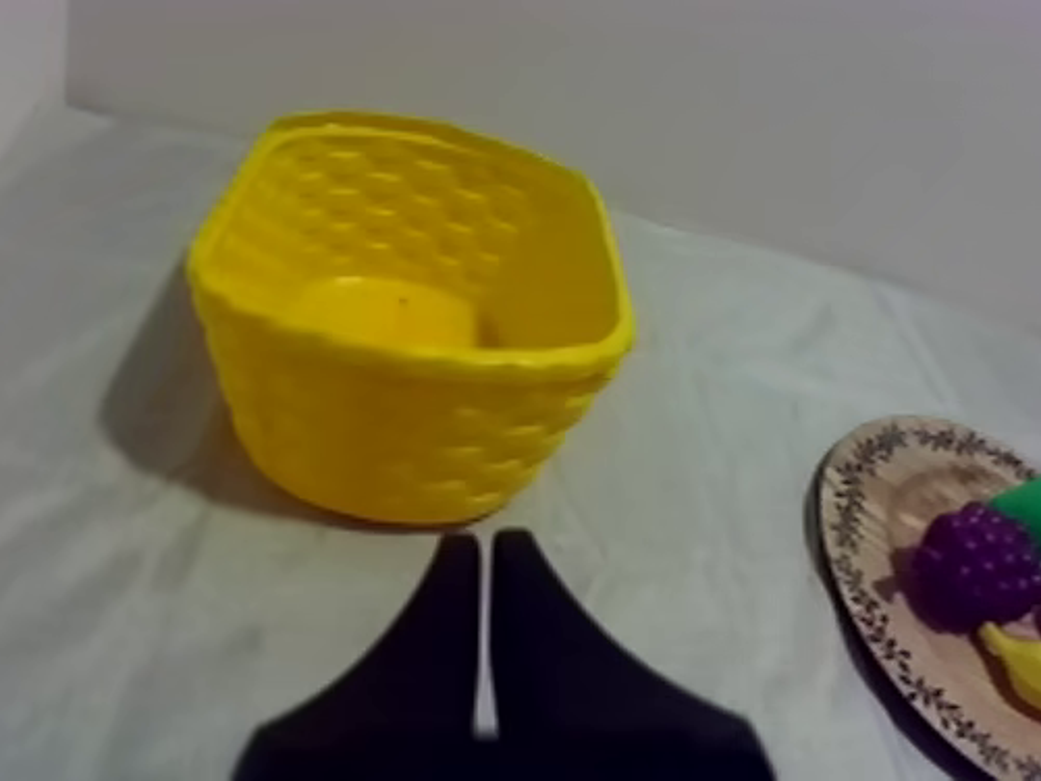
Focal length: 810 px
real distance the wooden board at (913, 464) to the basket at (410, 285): 14.4 inches
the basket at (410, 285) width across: 6.9 inches
